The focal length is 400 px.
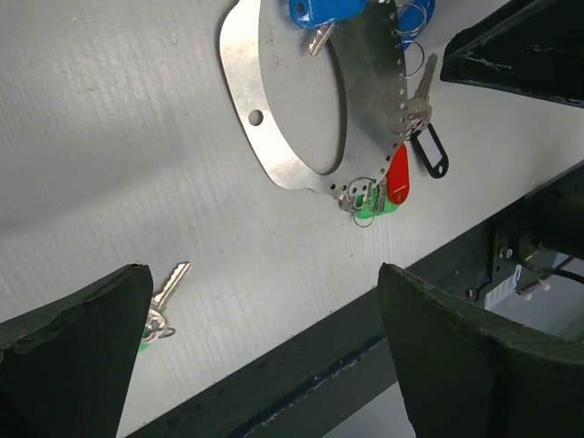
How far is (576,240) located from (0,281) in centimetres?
48.3

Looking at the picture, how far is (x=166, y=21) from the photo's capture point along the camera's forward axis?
0.191 m

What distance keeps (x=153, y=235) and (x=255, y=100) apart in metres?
0.096

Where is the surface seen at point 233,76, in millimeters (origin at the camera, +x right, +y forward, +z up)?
(-33, 216, 78)

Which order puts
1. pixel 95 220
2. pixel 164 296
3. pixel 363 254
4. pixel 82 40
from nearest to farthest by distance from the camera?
pixel 82 40 < pixel 95 220 < pixel 164 296 < pixel 363 254

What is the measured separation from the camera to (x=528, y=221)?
437mm

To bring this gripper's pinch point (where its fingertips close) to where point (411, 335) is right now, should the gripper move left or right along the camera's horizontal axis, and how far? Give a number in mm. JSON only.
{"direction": "right", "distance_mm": 46}

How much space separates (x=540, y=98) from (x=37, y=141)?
0.260 metres

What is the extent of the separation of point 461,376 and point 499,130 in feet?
1.126

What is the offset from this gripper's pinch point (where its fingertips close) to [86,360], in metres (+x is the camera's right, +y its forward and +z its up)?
(-0.040, -0.055, -0.015)

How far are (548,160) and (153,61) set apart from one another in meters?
0.420

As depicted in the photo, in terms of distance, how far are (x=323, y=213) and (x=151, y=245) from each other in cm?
12.1

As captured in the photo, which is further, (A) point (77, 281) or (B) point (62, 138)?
(A) point (77, 281)

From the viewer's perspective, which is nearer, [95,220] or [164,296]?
[95,220]

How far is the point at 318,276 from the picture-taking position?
29.8 centimetres

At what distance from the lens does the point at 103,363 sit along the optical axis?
4.11 inches

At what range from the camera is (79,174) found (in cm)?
18.8

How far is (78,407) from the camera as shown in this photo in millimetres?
91

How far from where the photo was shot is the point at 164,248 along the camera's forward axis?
22.4 cm

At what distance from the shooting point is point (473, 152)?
1.183 feet

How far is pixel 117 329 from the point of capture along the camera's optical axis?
0.114 meters

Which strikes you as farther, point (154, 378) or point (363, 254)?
point (363, 254)

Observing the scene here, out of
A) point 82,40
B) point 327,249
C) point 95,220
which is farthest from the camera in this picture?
point 327,249

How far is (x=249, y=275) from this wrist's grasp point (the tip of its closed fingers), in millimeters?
116

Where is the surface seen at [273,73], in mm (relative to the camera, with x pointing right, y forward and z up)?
(-11, 230, 84)

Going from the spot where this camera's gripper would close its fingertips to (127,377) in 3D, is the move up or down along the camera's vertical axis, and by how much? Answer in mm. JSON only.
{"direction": "down", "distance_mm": 31}

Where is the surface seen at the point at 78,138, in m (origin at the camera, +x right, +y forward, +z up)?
(-0.102, 0.183, 0.039)
